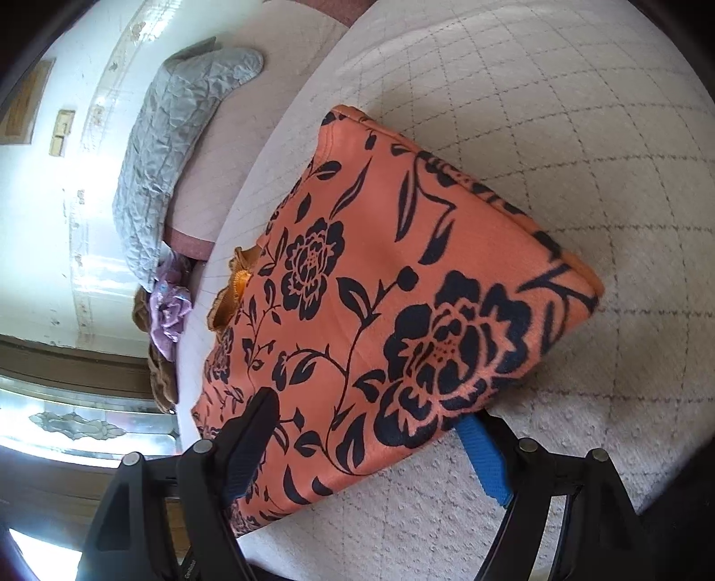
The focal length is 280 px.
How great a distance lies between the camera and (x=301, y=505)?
0.494ft

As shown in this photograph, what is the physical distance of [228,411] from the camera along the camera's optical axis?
0.864 feet

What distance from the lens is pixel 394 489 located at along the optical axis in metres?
0.137

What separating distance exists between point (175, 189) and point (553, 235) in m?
0.679

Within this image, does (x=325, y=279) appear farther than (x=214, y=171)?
No

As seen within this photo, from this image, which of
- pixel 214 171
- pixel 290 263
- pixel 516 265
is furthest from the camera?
pixel 214 171

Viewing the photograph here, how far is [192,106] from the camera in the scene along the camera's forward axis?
329 mm

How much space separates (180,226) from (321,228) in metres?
0.588

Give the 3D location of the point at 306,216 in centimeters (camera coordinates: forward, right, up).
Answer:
(19.3, -4.1, 7.1)

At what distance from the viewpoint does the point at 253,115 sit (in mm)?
414

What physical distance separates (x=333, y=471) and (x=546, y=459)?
10.4 centimetres

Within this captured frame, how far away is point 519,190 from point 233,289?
1.073ft

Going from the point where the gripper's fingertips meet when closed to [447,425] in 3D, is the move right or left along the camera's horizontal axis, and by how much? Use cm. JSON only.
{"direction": "right", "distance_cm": 3.1}

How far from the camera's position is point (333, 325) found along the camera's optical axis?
148 millimetres

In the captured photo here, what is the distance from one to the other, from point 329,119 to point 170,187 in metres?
0.476

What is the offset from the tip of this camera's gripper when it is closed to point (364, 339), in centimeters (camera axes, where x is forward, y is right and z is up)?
(0.1, 0.1, 2.4)

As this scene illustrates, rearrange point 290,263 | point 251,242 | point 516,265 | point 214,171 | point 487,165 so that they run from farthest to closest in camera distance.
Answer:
1. point 214,171
2. point 251,242
3. point 290,263
4. point 487,165
5. point 516,265

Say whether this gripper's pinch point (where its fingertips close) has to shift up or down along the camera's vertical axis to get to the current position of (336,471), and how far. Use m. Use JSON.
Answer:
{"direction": "down", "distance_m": 0.045}

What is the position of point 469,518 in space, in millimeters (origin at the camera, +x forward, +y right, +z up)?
(101, 55, -104)

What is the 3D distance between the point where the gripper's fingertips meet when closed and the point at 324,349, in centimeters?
3.5

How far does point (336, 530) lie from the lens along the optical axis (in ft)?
0.541

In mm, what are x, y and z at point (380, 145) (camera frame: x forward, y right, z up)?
(140, 11, 98)

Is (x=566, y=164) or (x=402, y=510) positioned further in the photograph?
(x=402, y=510)

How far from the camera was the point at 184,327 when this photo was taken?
2.267 feet

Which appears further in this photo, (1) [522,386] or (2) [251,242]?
(2) [251,242]

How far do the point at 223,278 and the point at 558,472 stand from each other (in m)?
0.505

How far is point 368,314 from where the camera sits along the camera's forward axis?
0.131 meters
